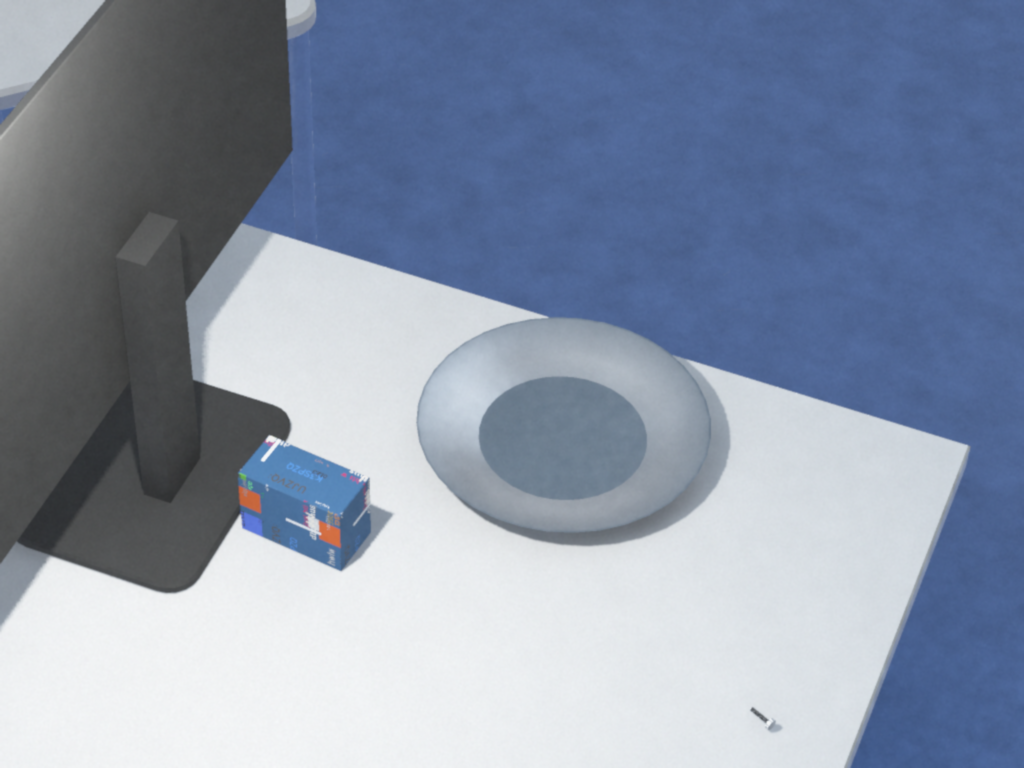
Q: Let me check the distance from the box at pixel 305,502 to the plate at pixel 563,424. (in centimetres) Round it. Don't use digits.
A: Twenty-seven centimetres
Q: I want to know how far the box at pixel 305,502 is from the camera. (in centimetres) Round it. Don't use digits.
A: One hundred ninety-nine centimetres
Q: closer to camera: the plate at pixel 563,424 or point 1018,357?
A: The plate at pixel 563,424
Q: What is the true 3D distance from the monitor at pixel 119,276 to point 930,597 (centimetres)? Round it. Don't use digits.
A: One hundred thirty-seven centimetres
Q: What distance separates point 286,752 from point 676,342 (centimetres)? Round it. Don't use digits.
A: One hundred forty-three centimetres
